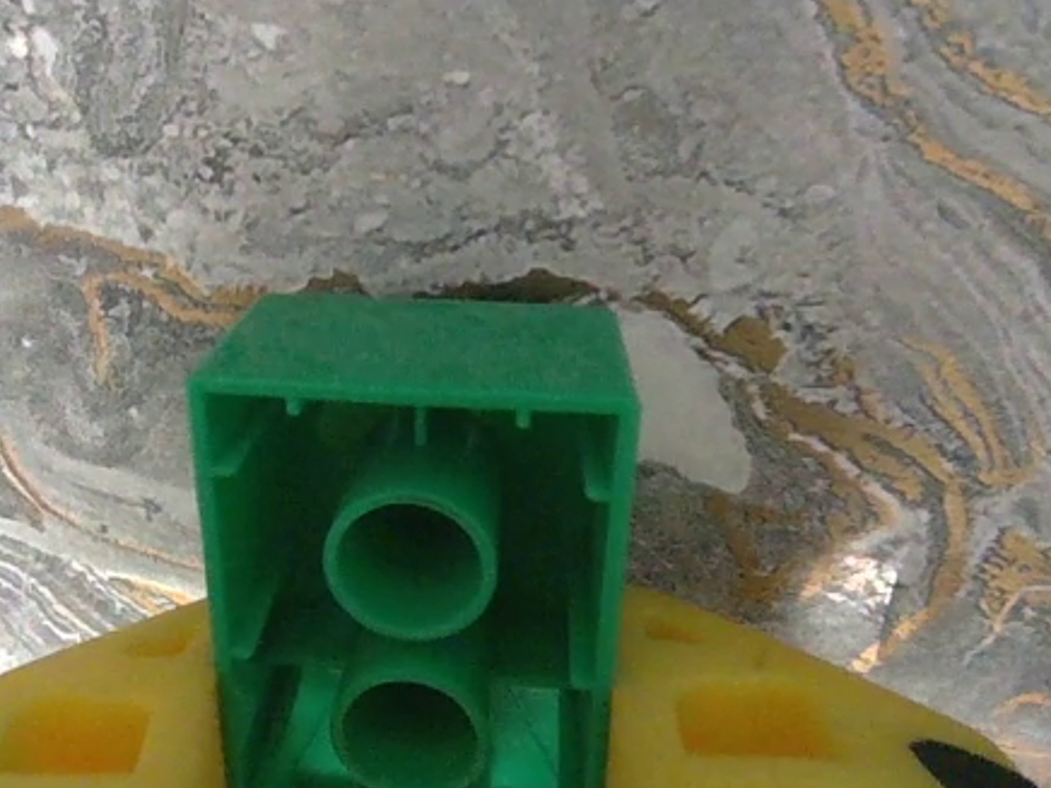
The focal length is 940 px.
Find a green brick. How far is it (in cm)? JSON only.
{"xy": [415, 463], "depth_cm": 7.2}
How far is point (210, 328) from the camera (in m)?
0.094
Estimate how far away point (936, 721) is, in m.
0.065
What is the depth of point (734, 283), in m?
0.083
